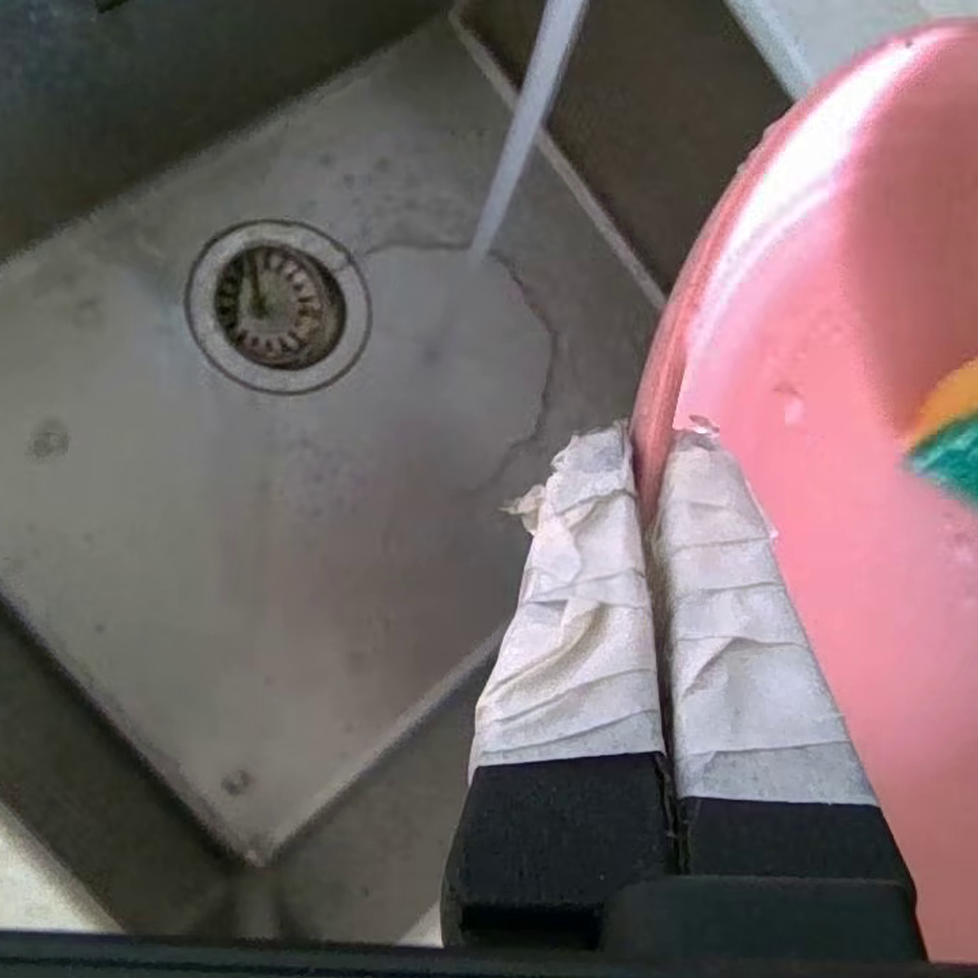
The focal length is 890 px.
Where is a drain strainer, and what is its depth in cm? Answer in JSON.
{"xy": [277, 287], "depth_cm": 59.3}
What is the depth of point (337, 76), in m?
0.617
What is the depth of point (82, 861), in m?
0.337
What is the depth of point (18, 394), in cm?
53.1
